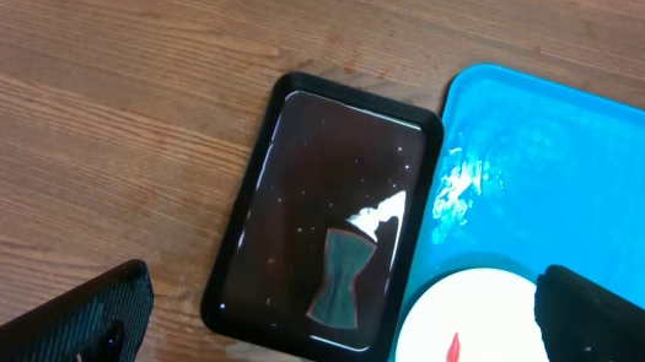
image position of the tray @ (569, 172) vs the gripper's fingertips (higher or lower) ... Higher.
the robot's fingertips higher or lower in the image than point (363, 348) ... Higher.
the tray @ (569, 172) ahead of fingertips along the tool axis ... 326 millimetres.
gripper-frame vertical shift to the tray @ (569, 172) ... Down: 161 millimetres.
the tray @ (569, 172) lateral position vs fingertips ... Right: 258 millimetres.
